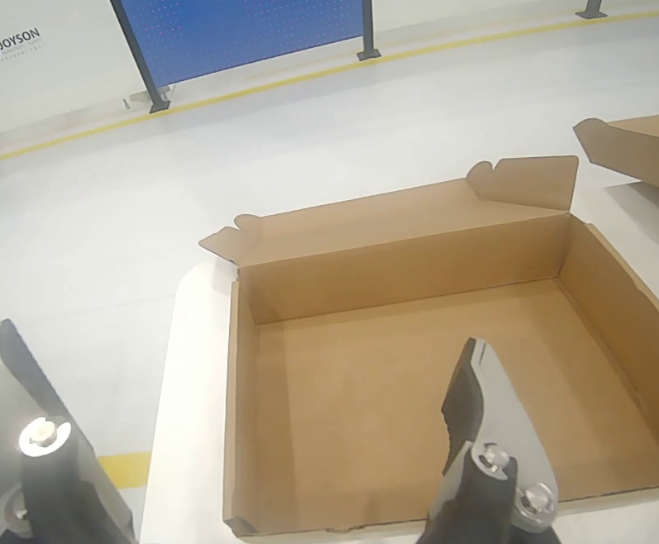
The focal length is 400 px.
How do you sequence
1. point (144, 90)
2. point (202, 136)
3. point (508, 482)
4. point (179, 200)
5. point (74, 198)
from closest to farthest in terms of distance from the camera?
point (508, 482)
point (179, 200)
point (74, 198)
point (202, 136)
point (144, 90)

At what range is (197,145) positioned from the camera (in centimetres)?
245.4

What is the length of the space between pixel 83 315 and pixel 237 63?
2.18m

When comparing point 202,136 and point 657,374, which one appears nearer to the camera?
point 657,374

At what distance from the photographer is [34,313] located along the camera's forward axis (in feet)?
5.11

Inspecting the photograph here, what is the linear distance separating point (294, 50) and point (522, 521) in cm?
325.4

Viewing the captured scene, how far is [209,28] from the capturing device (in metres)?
2.70

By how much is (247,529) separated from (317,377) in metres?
0.15

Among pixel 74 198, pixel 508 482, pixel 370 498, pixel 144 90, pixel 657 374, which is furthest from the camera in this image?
pixel 144 90

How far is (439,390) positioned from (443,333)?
6.2 centimetres

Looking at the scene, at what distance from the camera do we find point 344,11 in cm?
277.9

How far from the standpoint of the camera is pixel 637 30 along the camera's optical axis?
280.0 cm

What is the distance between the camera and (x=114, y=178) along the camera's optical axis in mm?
2316

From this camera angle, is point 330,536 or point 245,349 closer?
point 330,536

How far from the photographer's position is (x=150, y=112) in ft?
9.71

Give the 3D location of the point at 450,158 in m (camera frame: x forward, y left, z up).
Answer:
(1.926, -0.534, 0.503)

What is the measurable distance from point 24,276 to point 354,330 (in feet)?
6.70

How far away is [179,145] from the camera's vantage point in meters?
2.50

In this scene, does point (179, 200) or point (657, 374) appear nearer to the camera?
point (657, 374)

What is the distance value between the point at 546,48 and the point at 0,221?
3.52m

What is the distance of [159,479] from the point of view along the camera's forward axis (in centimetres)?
29.2

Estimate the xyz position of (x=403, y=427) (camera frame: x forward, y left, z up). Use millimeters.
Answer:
(318, -60, -125)

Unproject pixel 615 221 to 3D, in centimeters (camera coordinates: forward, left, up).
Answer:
(46.9, -30.9, 5.3)
